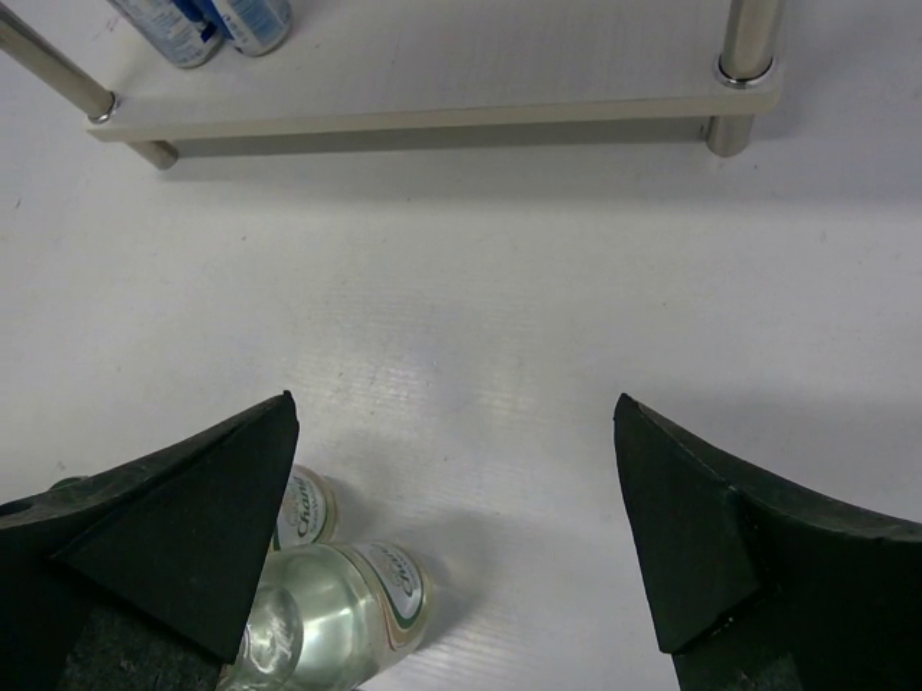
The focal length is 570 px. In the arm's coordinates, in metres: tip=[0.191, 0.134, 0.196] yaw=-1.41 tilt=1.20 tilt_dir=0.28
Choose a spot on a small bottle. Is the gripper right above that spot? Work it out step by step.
Small bottle: at (340, 611)
Spot straight below the gripper: (563, 472)
Offset right in the picture ≈ -0.075 m
Offset up in the picture ≈ -0.063 m
Picture right, in the arm's axes = (cos(yaw), sin(yaw)) = (cos(-1.41), sin(-1.41)) = (0.160, -0.987)
Picture up, in the arm's axes = (-sin(yaw), cos(yaw)) = (0.987, 0.160)
Move = offset right × picture right + offset up × picture up = -0.075 × (0.160, -0.987) + (-0.063) × (0.987, 0.160) = (-0.074, 0.064) m
New position = tip + move = (0.191, 0.134) + (-0.074, 0.064) = (0.117, 0.198) m
Length of the move = √((-0.074)² + 0.064²) = 0.098 m
Lined up (within 0.02 m)? 0.098 ≥ 0.02, so no
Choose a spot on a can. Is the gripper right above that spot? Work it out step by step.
Can: at (175, 28)
Spot straight below the gripper: (563, 472)
Offset right in the picture ≈ -0.245 m
Offset up in the picture ≈ 0.301 m
Picture right, in the arm's axes = (cos(yaw), sin(yaw)) = (cos(-1.41), sin(-1.41)) = (0.160, -0.987)
Picture up, in the arm's axes = (-sin(yaw), cos(yaw)) = (0.987, 0.160)
Move = offset right × picture right + offset up × picture up = -0.245 × (0.160, -0.987) + 0.301 × (0.987, 0.160) = (0.258, 0.290) m
New position = tip + move = (0.191, 0.134) + (0.258, 0.290) = (0.449, 0.424) m
Length of the move = √(0.258² + 0.290²) = 0.388 m
Lined up (within 0.02 m)? 0.388 ≥ 0.02, so no
